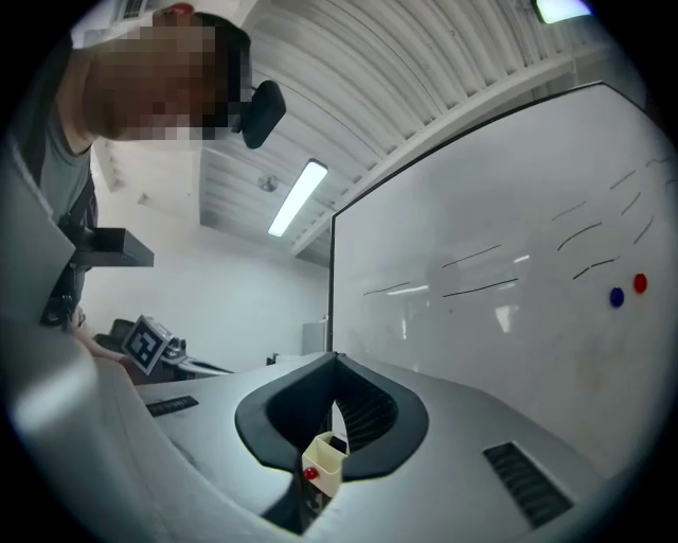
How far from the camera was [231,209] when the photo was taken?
211.3 centimetres

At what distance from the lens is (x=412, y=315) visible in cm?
30.9

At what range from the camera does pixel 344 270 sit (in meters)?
0.510

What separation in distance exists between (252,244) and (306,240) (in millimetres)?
982

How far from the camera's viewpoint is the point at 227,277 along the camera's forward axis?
2.186 m

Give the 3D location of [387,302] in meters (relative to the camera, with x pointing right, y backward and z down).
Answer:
(0.112, -0.363, 0.076)

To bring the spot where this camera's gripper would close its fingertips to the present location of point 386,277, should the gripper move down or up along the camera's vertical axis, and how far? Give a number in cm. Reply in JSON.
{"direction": "up", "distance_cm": 3.6}

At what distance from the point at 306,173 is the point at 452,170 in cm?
127.8

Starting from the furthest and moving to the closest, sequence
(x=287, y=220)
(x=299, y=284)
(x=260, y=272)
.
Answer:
(x=299, y=284) → (x=260, y=272) → (x=287, y=220)

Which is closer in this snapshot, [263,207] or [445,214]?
[445,214]

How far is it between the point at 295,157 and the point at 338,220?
1473 mm

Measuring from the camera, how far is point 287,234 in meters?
2.784

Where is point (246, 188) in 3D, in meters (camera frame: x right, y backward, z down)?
(-1.239, -1.818, -1.094)

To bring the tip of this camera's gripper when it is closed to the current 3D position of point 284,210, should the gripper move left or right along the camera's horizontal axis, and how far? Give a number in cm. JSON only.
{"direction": "left", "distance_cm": 61.2}

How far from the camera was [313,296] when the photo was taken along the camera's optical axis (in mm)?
3028

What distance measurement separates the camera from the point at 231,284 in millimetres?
2199

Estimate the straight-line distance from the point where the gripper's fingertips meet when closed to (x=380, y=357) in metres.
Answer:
0.284

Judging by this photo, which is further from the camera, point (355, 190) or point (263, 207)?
point (263, 207)

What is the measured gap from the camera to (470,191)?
27.5cm

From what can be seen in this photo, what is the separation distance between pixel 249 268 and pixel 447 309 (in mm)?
2769

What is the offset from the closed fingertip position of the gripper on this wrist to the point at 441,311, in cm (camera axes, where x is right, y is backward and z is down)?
(20.0, -16.3, 2.5)

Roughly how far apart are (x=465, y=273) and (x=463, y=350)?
0.140m

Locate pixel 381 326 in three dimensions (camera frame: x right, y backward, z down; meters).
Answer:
(0.099, -0.355, 0.129)

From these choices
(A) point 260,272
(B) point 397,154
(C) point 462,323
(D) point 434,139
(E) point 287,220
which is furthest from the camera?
(A) point 260,272

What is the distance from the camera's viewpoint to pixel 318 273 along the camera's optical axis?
328.5cm

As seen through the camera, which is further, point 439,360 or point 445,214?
point 445,214

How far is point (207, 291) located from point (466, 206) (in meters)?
2.800
